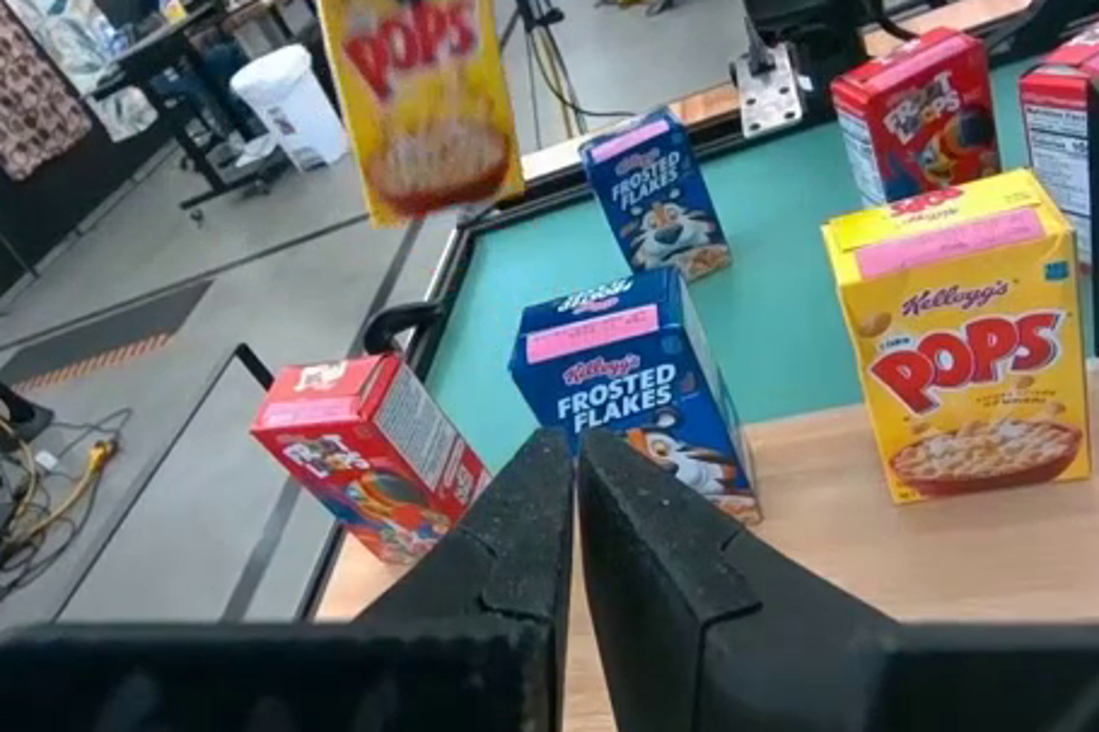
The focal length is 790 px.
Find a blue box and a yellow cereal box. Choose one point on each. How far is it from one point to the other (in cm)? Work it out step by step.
Blue box: at (643, 170), depth ≈ 54.2 cm
Yellow cereal box: at (955, 259), depth ≈ 25.4 cm
Offset across the image ≈ 9.9 cm
Depth offset = 54.2 - 25.4 = 28.8 cm
Straight-line distance = √(offset across the image² + depth offset²) = √(9.9² + 28.8²) = 30.5 cm
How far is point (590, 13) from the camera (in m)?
4.014
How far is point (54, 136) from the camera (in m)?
5.200
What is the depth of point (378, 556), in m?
0.433
